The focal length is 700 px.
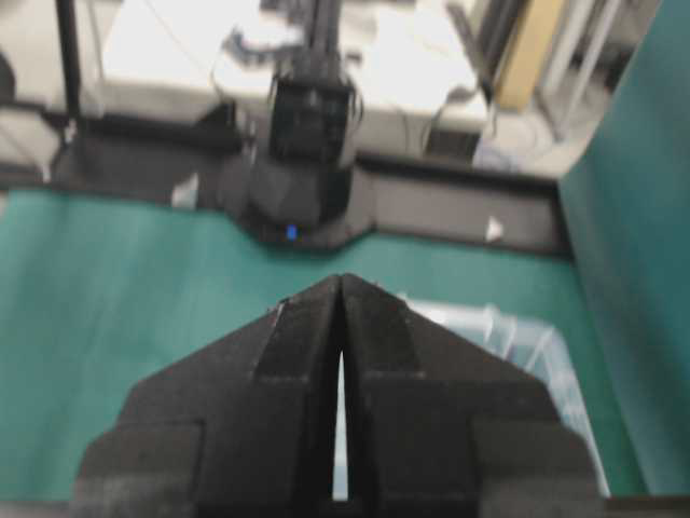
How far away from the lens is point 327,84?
2.446ft

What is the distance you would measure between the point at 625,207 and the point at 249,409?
30.72 inches

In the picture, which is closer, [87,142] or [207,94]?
[87,142]

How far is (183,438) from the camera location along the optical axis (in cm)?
8.0

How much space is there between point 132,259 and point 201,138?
0.255 m

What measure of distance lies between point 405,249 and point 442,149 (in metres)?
0.445

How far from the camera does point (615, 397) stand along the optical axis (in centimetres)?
75.8

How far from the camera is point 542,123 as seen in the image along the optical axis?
2.447 m

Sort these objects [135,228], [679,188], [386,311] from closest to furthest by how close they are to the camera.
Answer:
[386,311]
[679,188]
[135,228]

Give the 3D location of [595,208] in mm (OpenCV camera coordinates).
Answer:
(318, -74, 873)

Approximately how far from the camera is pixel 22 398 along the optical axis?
2.091ft

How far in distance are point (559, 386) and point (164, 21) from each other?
107.5 centimetres

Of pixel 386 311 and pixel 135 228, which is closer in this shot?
pixel 386 311

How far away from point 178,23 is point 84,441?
939 millimetres

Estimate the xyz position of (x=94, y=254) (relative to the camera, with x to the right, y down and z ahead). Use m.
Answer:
(-0.280, -0.016, 0.797)

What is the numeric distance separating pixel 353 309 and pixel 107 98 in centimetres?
114.4

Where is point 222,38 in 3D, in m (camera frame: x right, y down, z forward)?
(-0.220, -0.427, 1.305)

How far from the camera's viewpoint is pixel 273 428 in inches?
3.25

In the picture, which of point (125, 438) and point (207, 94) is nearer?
point (125, 438)

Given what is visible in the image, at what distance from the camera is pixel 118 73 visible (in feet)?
3.778

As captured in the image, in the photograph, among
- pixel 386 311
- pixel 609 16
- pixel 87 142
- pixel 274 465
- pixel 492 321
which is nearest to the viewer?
pixel 274 465

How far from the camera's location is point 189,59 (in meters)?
1.223

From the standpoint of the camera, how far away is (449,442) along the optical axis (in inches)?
3.13
